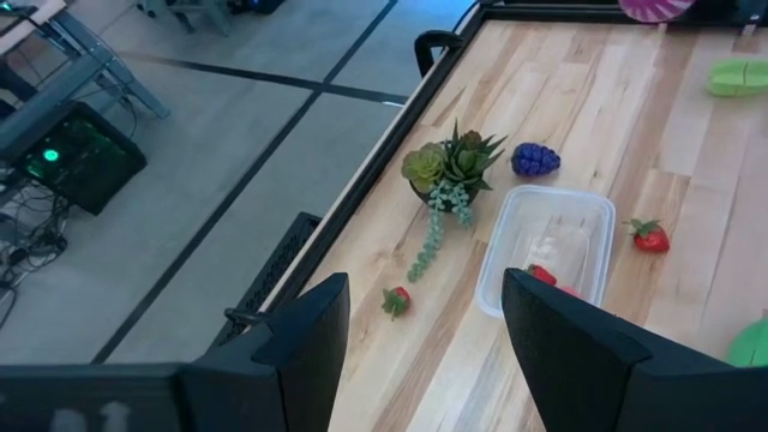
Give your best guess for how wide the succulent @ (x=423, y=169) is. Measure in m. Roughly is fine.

0.06 metres

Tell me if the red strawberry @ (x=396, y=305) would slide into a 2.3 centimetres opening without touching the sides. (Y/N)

N

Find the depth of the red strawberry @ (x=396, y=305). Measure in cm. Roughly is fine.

48 centimetres

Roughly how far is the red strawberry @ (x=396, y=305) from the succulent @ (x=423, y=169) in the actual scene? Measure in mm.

178 millimetres

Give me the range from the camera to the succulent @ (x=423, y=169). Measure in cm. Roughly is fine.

51 centimetres

